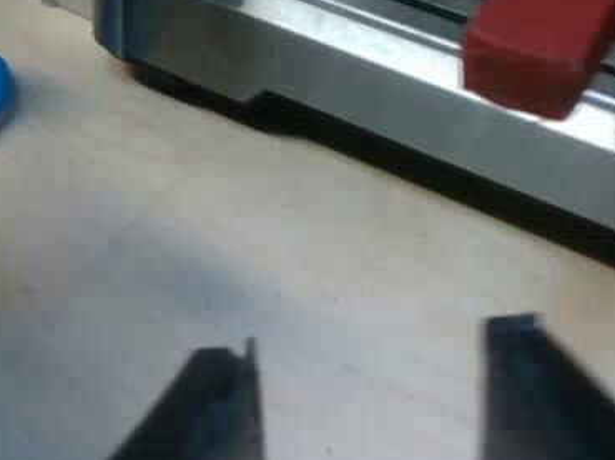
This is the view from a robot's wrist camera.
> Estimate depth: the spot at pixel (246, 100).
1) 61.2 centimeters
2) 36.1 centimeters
2)
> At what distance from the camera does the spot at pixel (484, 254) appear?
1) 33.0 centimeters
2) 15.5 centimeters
1)
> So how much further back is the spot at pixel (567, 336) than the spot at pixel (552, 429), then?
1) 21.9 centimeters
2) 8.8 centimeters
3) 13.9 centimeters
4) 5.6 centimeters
1)
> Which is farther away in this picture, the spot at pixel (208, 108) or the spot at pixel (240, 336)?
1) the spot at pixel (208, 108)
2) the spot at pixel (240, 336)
1)
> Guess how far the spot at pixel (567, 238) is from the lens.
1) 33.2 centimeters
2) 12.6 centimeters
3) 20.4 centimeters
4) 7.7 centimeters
1)
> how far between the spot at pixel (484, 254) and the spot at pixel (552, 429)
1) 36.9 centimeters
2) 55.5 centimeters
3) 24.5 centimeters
3)
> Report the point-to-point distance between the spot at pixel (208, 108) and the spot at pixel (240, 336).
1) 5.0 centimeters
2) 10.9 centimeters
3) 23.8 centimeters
2)
